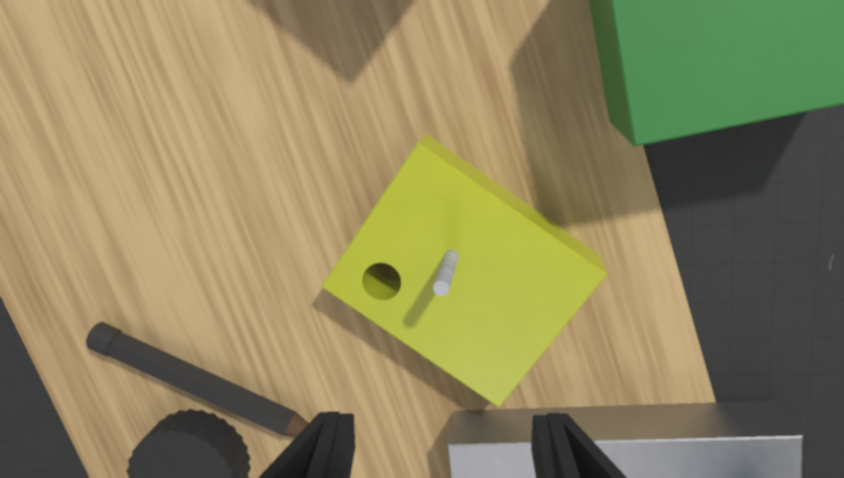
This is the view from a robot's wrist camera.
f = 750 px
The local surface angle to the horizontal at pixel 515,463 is 0°.
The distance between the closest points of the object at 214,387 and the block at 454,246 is 2 inches.
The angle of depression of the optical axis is 73°.
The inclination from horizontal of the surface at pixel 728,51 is 0°.
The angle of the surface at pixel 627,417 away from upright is 0°.
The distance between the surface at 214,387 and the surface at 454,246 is 4 inches.
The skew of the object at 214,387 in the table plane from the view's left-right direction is 23°.
